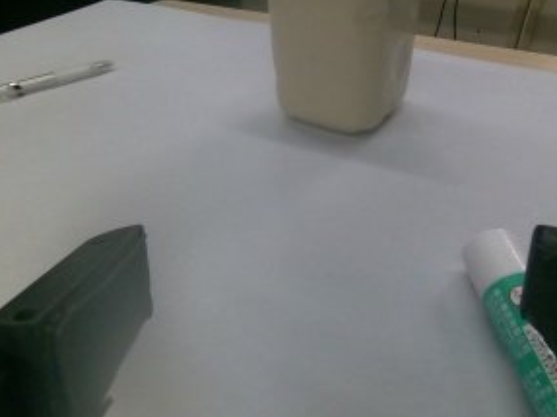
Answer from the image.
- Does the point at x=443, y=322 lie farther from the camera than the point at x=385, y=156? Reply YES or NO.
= NO
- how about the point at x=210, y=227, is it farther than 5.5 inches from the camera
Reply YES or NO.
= YES
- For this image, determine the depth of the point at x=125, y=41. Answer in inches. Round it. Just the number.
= 19
